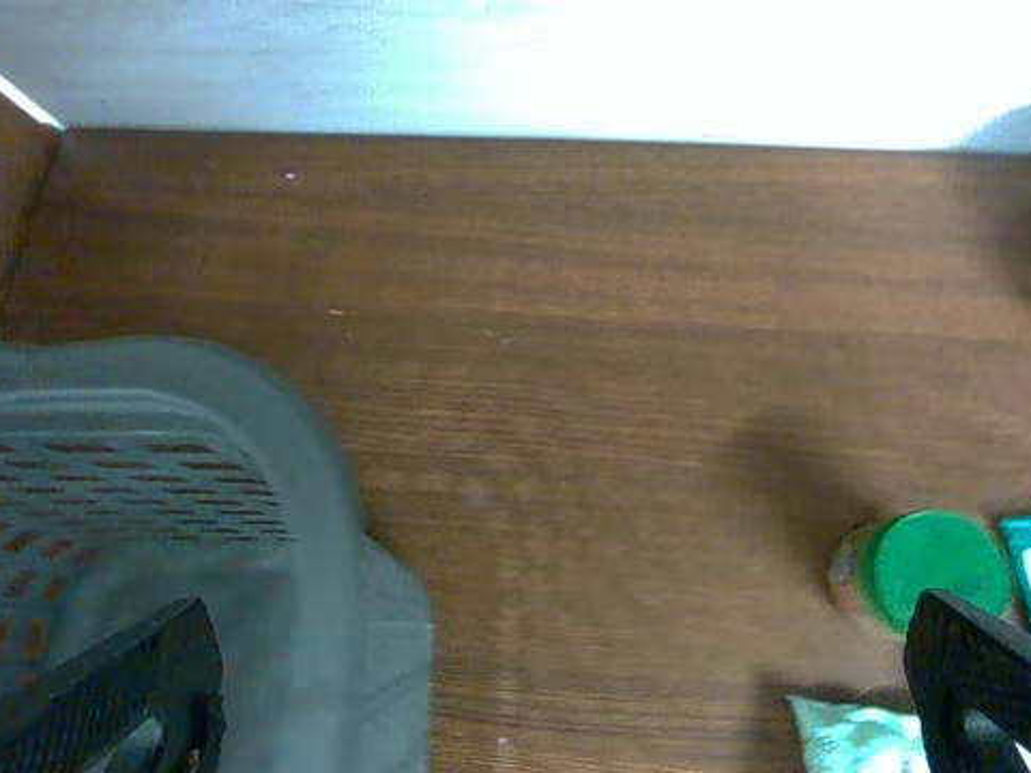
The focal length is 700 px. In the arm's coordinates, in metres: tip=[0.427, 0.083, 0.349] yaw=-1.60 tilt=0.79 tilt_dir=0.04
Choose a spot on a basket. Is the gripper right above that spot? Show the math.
Basket: at (114, 475)
Going straight down, the gripper lands at: (605, 630)
Error right in the picture ≈ -0.191 m
Error up in the picture ≈ 0.056 m
Picture right, in the arm's axes = (cos(yaw), sin(yaw)) = (cos(-1.60), sin(-1.60)) = (-0.029, -1.000)
Picture up, in the arm's axes = (-sin(yaw), cos(yaw)) = (1.000, -0.029)
Move = error right * picture right + error up * picture up = -0.191 * (-0.029, -1.000) + 0.056 * (1.000, -0.029) = (0.062, 0.189) m
New position = tip + move = (0.427, 0.083) + (0.062, 0.189) = (0.489, 0.272) m
Distance to move = sqrt(0.062^2 + 0.189^2) = 0.199 m
Lined up (within 0.02 m)? 0.199 >= 0.02, so no
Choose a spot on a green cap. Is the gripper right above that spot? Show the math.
Green cap: at (935, 550)
Going straight down, the gripper lands at: (605, 630)
Error right in the picture ≈ 0.171 m
Error up in the picture ≈ 0.040 m
Picture right, in the arm's axes = (cos(yaw), sin(yaw)) = (cos(-1.60), sin(-1.60)) = (-0.029, -1.000)
Picture up, in the arm's axes = (-sin(yaw), cos(yaw)) = (1.000, -0.029)
Move = error right * picture right + error up * picture up = 0.171 * (-0.029, -1.000) + 0.040 * (1.000, -0.029) = (0.035, -0.172) m
New position = tip + move = (0.427, 0.083) + (0.035, -0.172) = (0.462, -0.089) m
Distance to move = sqrt(0.035^2 + (-0.172)^2) = 0.176 m
Lined up (within 0.02 m)? 0.176 >= 0.02, so no
